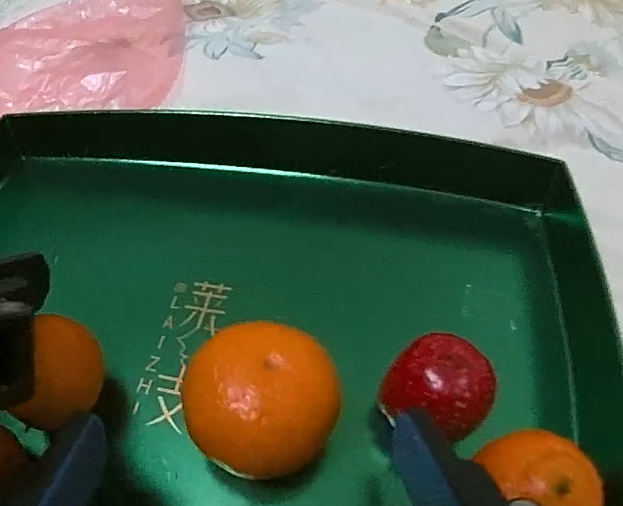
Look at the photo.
- How much distance separates the camera from the point at (281,249) in meters?
- about 0.196m
- How far is the large orange at (262,399) from the tray at (262,128) in meters?
- about 0.137m
- Check which of the red apple at (436,384) and the tray at (262,128) is farther from the camera.
- the tray
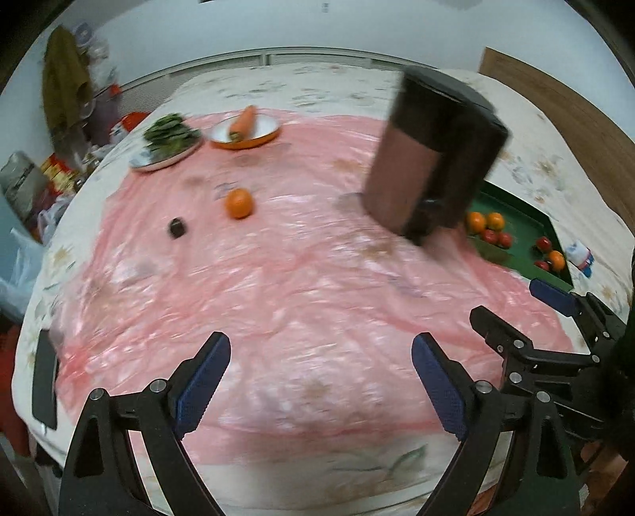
- How much distance separates the camera from the dark fruit at (177,228) in meters?
- about 0.304m
- How far is the dark fruit at (177,228) from the point at (490,114) in meters?
- about 0.406m
- Check which of the point at (311,442) and the point at (327,382) is farther from the camera.
- the point at (327,382)
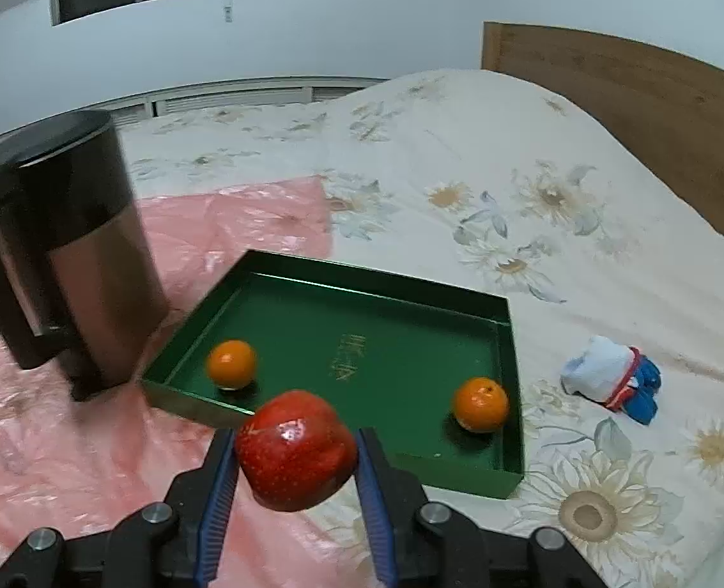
- How much distance separates the camera from the point at (115,30) in meters?
- about 1.328m
- How far is the green tray at (459,304) from the point at (152,174) in meters?
- about 0.691m
- Check which of the point at (370,349) and the green tray at (459,304) is farther from the camera.
- the green tray at (459,304)
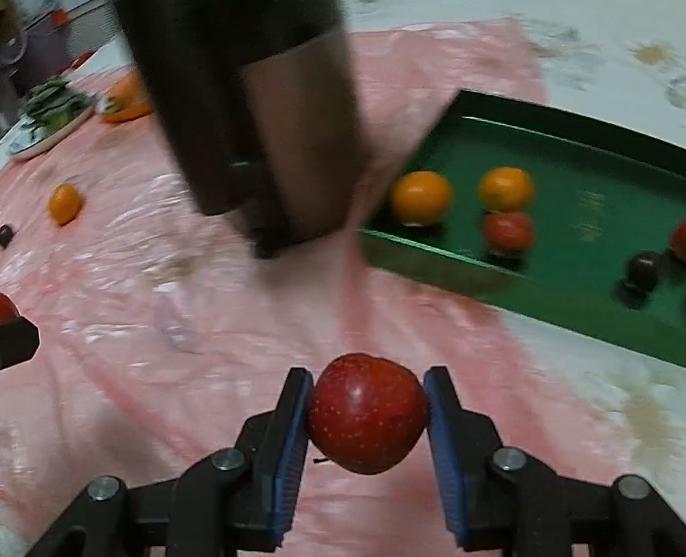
- How much distance separates the camera from the point at (550,389) in meters?
- about 0.202m
- How far is the green tray at (556,313) from the point at (140,221) in meters?
- about 0.346m
- Check which of the green tray at (556,313) and the point at (586,137) is farther from the camera.
- the point at (586,137)
